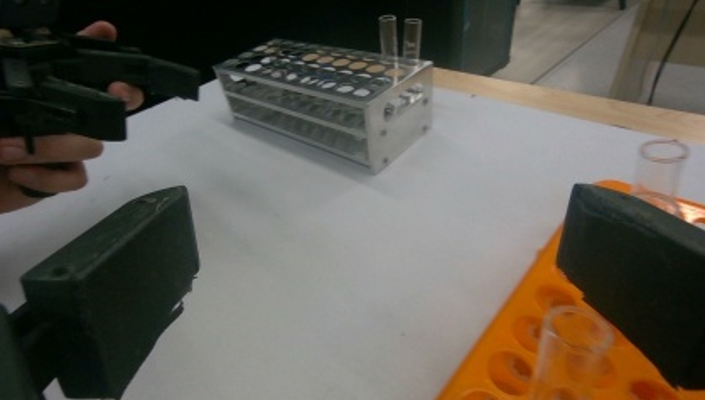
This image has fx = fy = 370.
- Estimate how far from the lens the metal rack near (331, 95) is. In inches, please. Roughly is fine. Format: JSON
- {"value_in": 13}
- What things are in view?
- A metal rack, an orange rack, clear tubes, black grippers, a hand and a white tabletop.
- From where the camera sits, does the spot at (368, 93) lie nearer than the spot at (388, 59)? Format: JSON
- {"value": true}
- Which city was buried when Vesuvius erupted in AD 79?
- Pompeii
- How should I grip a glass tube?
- Gently, to avoid breaking it
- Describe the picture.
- Dark gripper jaws frame a white tabletop with a metal test tube rack and an orange rack holding clear tubes, while a hand is beside another black gripper at the left.
